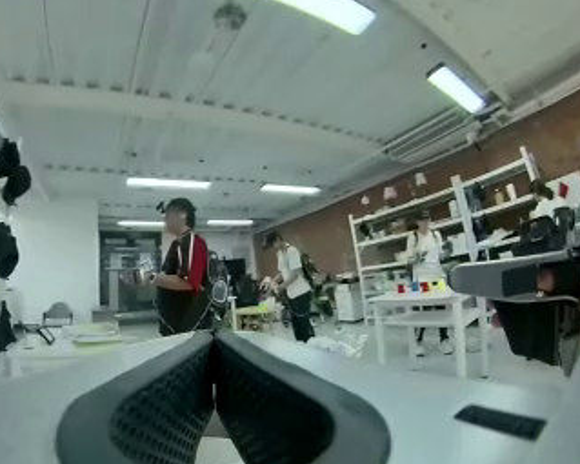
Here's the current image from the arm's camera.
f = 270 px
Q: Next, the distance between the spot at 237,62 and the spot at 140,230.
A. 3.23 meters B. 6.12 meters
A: A. 3.23 meters
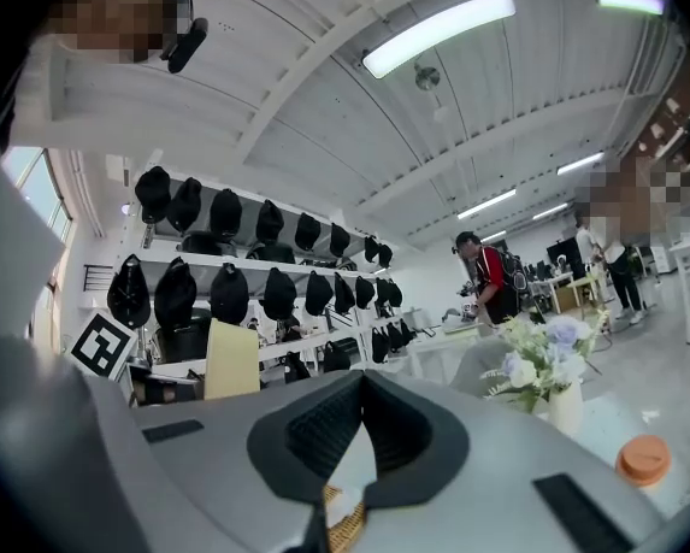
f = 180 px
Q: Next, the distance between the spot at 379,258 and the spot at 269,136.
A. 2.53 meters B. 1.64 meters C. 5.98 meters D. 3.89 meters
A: B. 1.64 meters
